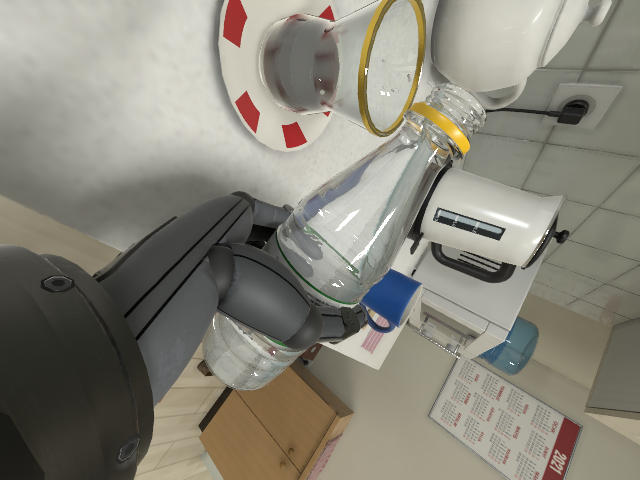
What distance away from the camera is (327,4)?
159 mm

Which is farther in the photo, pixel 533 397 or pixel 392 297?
pixel 533 397

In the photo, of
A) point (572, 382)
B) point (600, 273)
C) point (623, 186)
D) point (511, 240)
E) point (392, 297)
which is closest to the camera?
point (392, 297)

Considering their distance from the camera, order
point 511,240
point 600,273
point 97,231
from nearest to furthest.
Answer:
1. point 97,231
2. point 511,240
3. point 600,273

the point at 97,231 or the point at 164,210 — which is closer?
the point at 97,231

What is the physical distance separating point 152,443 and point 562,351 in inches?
93.24

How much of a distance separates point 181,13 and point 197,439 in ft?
8.112

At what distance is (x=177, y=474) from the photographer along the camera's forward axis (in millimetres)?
1809

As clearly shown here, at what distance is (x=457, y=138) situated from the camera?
0.096 metres

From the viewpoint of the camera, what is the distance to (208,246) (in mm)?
77

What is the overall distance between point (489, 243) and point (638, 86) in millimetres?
330

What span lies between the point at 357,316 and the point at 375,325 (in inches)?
13.23

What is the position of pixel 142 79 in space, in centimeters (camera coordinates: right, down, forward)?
(-8.4, -7.6, 11.6)

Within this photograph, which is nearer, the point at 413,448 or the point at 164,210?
the point at 164,210

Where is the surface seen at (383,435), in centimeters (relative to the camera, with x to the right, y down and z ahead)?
(42.6, 131.0, 165.5)

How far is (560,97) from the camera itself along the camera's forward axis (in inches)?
18.06

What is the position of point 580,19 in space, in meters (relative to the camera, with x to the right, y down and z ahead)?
(0.257, -0.217, 0.243)

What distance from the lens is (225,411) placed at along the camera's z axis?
1691 mm

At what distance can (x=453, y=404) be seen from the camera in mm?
1611

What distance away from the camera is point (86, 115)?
107 mm

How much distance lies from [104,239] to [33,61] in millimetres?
77

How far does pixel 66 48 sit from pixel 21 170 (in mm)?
52

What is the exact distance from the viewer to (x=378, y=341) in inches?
31.55
